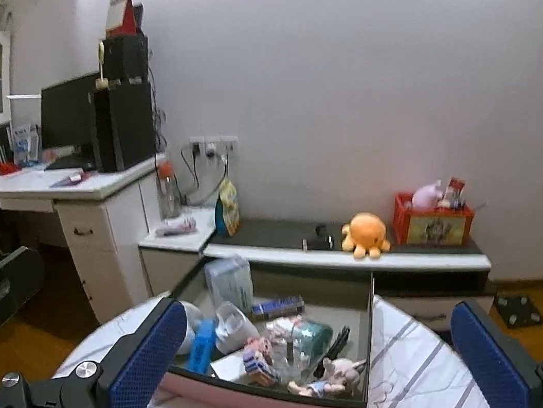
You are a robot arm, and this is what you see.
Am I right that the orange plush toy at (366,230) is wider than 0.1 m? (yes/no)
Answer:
yes
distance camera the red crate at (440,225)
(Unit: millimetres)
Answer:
1262 mm
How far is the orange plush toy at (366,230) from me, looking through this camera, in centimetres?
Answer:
121.0 cm
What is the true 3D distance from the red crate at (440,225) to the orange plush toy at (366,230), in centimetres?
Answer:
33.4 cm
